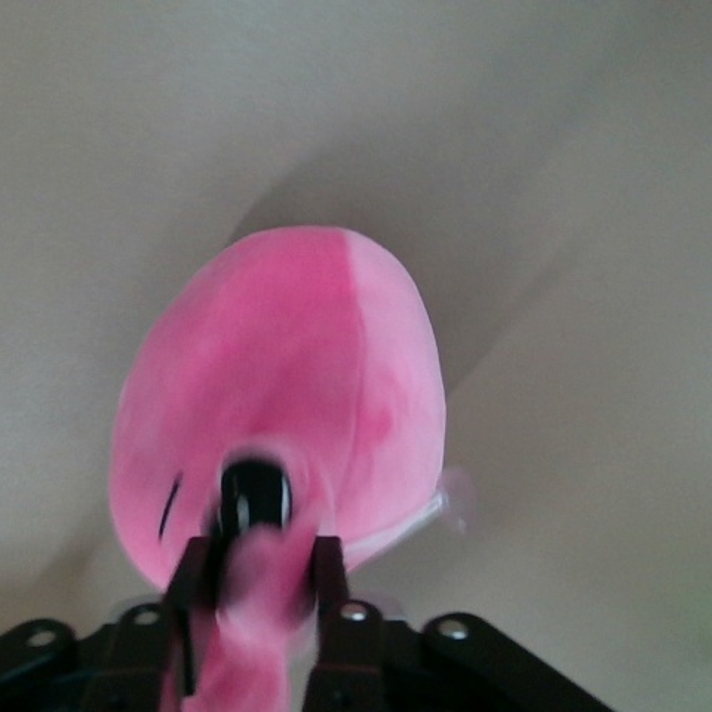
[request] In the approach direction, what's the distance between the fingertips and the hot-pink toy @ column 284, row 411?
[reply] 4.6 centimetres
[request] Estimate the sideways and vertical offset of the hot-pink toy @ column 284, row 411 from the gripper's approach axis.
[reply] Right: 0.5 centimetres; up: 3.6 centimetres
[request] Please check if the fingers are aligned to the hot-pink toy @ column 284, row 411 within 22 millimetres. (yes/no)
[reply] No
